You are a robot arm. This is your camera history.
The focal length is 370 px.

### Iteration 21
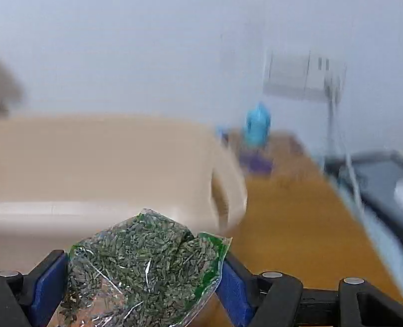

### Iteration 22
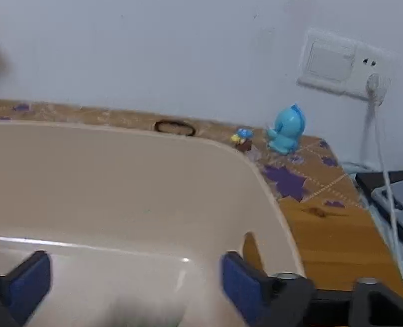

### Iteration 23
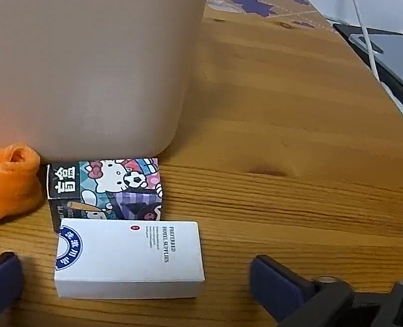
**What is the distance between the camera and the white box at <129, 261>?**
143 millimeters

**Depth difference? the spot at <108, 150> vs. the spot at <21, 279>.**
48 millimeters

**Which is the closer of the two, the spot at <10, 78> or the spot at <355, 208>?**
the spot at <10, 78>

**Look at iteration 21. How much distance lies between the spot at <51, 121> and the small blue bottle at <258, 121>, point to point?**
376 millimeters

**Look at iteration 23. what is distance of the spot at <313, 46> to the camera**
388 millimeters

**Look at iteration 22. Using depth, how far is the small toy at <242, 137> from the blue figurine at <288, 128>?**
69 millimeters

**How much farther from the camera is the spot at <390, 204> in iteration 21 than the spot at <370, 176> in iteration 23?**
360 millimeters

